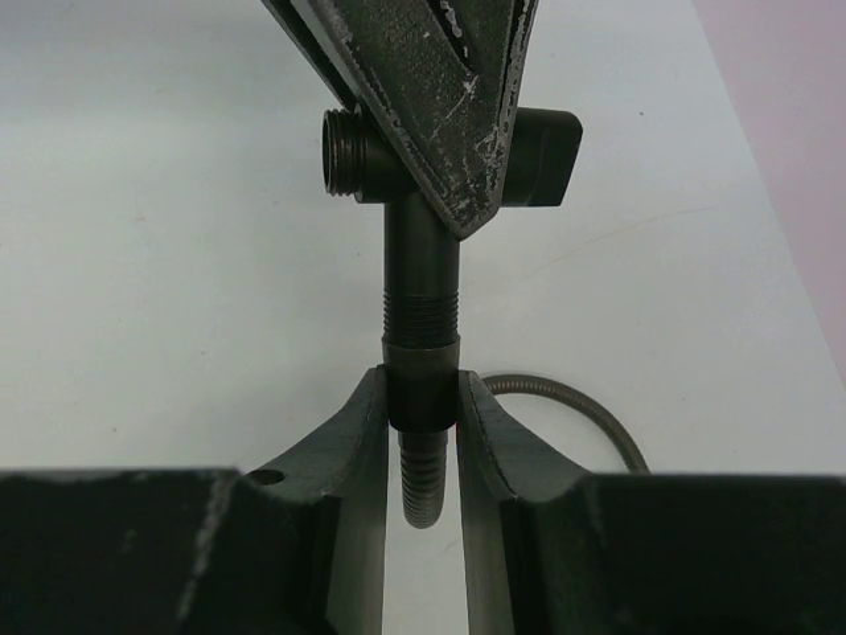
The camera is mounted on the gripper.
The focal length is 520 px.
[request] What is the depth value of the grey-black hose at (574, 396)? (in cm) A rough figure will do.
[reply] 39 cm
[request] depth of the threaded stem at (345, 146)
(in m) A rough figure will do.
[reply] 0.12 m
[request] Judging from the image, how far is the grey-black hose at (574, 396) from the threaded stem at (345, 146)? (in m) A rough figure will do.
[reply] 0.32 m
